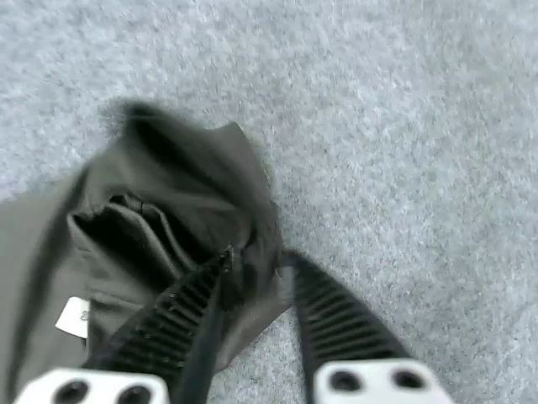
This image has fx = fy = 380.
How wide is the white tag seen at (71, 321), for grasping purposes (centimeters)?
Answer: 1.4
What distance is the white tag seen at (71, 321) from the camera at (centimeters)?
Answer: 19.8
